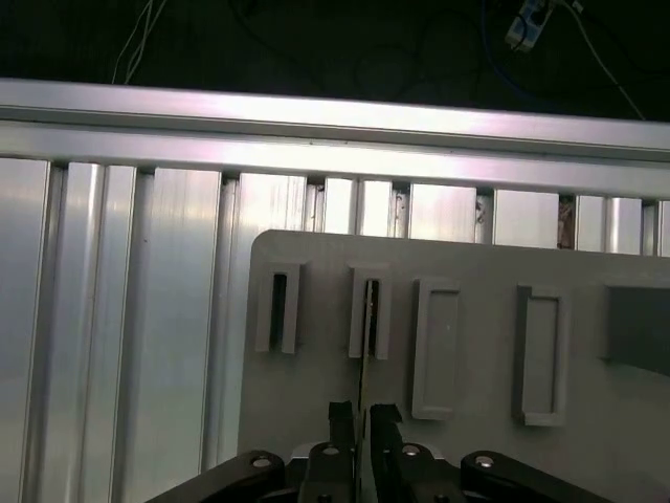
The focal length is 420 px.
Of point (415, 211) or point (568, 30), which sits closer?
point (415, 211)

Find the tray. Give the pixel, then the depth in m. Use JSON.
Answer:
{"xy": [471, 263], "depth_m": 0.185}

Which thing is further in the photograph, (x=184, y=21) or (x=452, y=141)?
(x=184, y=21)

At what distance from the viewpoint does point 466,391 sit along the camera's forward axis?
18.2 cm

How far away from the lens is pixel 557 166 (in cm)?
19.6

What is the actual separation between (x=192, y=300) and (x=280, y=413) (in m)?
0.065

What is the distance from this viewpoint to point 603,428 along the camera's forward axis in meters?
0.183

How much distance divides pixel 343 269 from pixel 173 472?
4.73 inches

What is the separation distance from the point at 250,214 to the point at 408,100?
3.116ft

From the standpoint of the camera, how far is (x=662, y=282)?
0.187 m

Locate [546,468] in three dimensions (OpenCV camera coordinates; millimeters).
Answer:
(95, 93, 181)

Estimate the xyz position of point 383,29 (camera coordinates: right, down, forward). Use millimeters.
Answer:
(127, -575, 1041)

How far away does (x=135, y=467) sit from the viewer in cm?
18.7

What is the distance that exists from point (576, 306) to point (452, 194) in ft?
0.245

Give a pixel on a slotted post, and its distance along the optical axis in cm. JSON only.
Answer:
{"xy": [356, 315], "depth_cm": 16.9}

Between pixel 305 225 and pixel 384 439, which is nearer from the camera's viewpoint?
pixel 384 439

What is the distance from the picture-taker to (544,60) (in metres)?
1.046

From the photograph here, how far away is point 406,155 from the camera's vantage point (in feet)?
0.641

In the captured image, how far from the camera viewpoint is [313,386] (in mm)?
182

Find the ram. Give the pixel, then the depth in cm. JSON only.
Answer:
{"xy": [363, 378], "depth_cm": 16.4}
